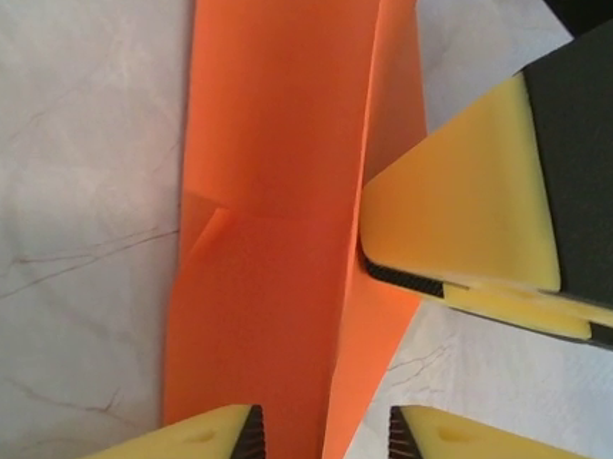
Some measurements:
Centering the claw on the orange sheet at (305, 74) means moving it 0.4 centimeters left and 4.7 centimeters up.
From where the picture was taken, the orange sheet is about 12.5 centimeters away.
